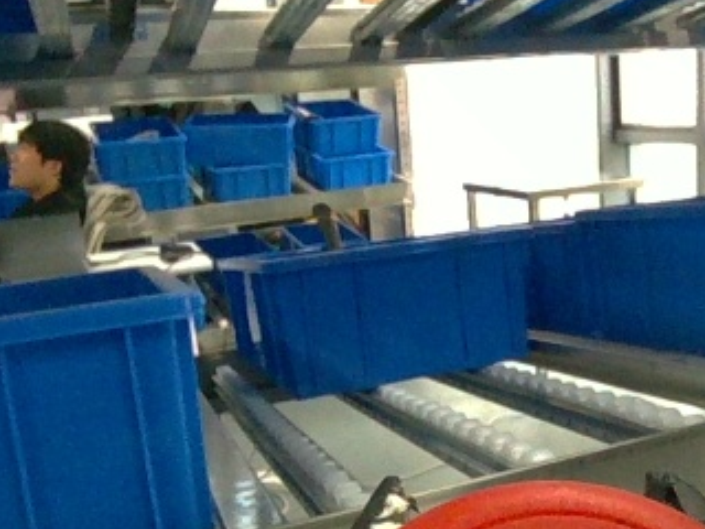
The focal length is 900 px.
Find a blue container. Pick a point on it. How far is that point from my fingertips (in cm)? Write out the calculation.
Where the fingertips would meet: pixel (529, 503), depth ≈ 10.0 cm
Blue container: pixel (360, 318), depth ≈ 107.0 cm
Forward = object depth - fingertip depth = 107.0 - 10.0 = 97.0 cm
Right of the fingertips ≈ -11.8 cm
Down from the fingertips ≈ -0.3 cm
Distance = √(forward² + right² + down²) = √(97.0² + (-11.8)² + (-0.3)²) = 97.7 cm
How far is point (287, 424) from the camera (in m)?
0.952
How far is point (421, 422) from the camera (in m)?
0.955
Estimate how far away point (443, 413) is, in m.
0.960
